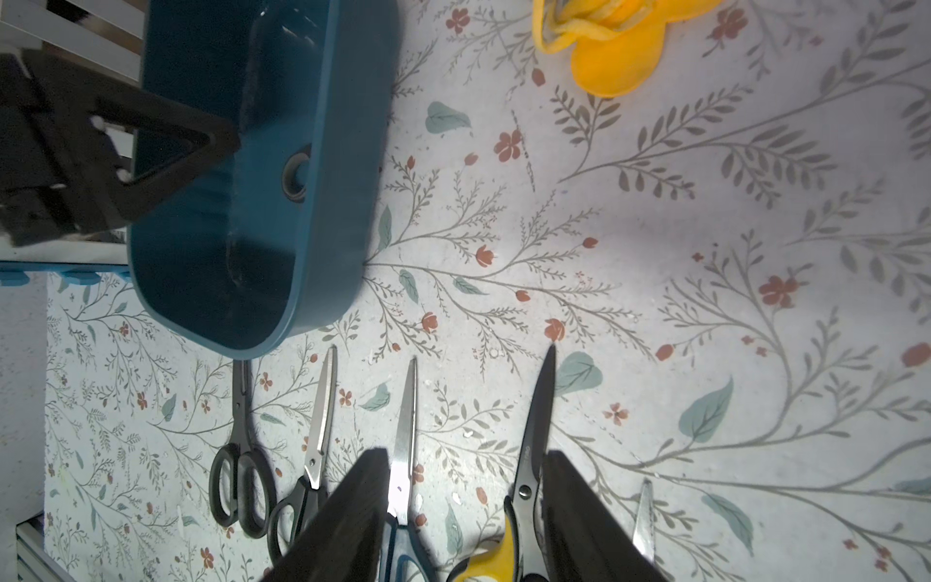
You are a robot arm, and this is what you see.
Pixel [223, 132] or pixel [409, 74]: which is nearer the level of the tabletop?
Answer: pixel [409, 74]
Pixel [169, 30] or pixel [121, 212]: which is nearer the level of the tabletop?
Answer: pixel [169, 30]
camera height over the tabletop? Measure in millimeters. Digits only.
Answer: 186
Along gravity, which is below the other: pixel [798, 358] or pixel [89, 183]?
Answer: pixel [798, 358]
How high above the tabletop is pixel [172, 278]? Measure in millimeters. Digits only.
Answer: 47
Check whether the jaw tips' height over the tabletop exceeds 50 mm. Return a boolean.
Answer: True.
